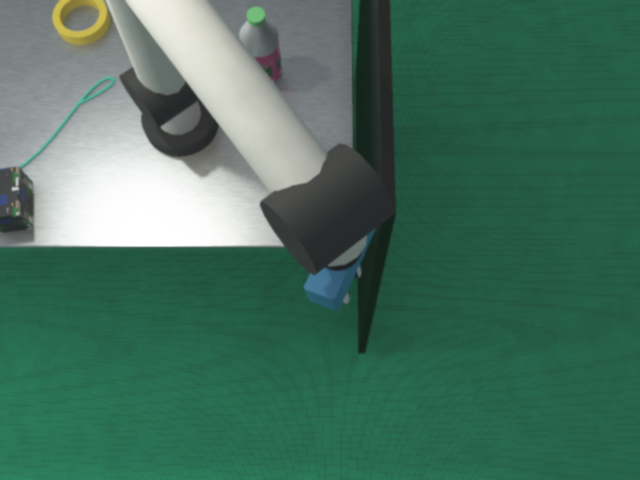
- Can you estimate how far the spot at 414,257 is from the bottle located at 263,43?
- Around 1.1 meters.
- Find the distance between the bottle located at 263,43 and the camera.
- The bottle located at 263,43 sits about 1.3 meters away.
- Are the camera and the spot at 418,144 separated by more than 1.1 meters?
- Yes
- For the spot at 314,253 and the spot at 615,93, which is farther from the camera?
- The farther one is the spot at 615,93.
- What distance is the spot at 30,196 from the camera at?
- The spot at 30,196 sits about 1.3 meters away.
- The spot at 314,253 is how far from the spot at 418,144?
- About 1.6 meters.
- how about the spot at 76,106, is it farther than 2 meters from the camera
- No
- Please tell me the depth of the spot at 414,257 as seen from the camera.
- Looks like 2.3 meters.
